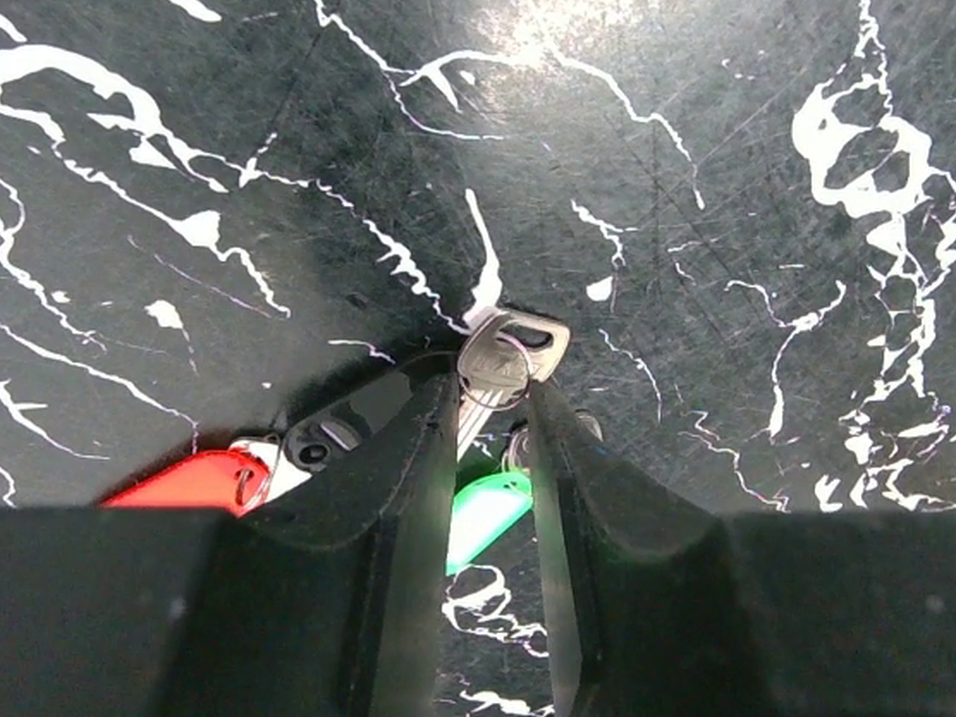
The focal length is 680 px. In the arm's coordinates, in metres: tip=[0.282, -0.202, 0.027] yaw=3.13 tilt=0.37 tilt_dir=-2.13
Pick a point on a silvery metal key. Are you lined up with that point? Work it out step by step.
Silvery metal key: at (513, 351)
Going straight down, the gripper lands at: (485, 373)
Offset right in the picture ~ 0.007 m
Offset up in the picture ~ 0.006 m
Picture right, in the arm's axes = (cos(yaw), sin(yaw)) = (cos(3.13), sin(3.13)) = (-1.000, 0.012)
Picture up, in the arm's axes = (-sin(yaw), cos(yaw)) = (-0.012, -1.000)
Move = offset right * picture right + offset up * picture up = 0.007 * (-1.000, 0.012) + 0.006 * (-0.012, -1.000) = (-0.007, -0.006) m
Goal = tip + move = (0.282, -0.202) + (-0.007, -0.006) = (0.275, -0.208) m
Distance to move = sqrt((-0.007)**2 + (-0.006)**2) = 0.009 m
Lined up (within 0.02 m)? 0.009 < 0.02, so yes
